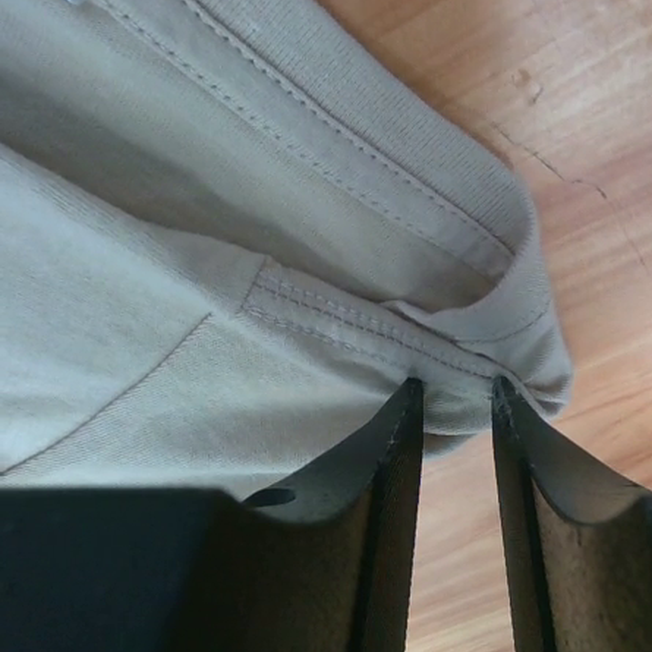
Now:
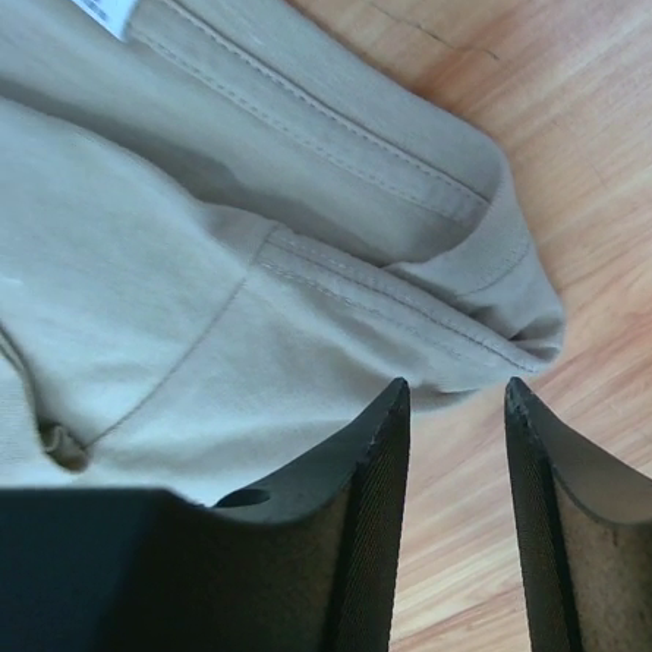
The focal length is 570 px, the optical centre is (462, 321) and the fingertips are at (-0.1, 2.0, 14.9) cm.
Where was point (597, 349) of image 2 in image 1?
[620, 458]
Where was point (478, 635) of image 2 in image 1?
out of view
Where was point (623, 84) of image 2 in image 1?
out of view
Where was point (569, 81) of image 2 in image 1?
out of view
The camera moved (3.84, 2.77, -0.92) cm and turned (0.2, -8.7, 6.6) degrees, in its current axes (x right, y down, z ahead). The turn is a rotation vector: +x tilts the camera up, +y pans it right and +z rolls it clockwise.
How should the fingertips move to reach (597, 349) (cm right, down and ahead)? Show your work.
Match in image 1: (620, 458)
Lens distortion: small
Without the rotation = (620, 458) rotated by (-0.2, 8.7, -6.6) degrees = (734, 443)
Disparity in x = 734 - 597 = 137 px
Pixels from centre = 734 - 462 = 272 px
Depth = (focal length · move right - pixels from centre · move ahead) / disparity = (570 · 3.84 - 272 · (-0.92)) / 137 = (2188.8 - (-250.24)) / 137 = 2439.04 / 137 = 17.8 cm
Right of the camera = (x - centre x) · depth / focal length = (597 - 462) · 17.8 / 570 = 4.2 cm
Down from the camera = (y - centre y) · depth / focal length = (349 - 321) · 17.8 / 570 = 0.9 cm
Offset = (right, down, depth) - fingertips = (4.2, 0.9, 17.8) - (-0.1, 2.0, 14.9) = (4.3, -1.1, 2.9) cm
Between the fingers? no
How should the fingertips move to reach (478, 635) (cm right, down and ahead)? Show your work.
Match in image 1: out of view, so can't triangulate
Depth by eye ≈ 28.5 cm
Right of the camera ≈ 0.8 cm
Down from the camera ≈ 15.9 cm
Offset = (right, down, depth) - fingertips = (0.8, 15.9, 28.5) - (-0.1, 2.0, 14.9) = (0.9, 13.9, 13.6) cm
Between the fingers? no
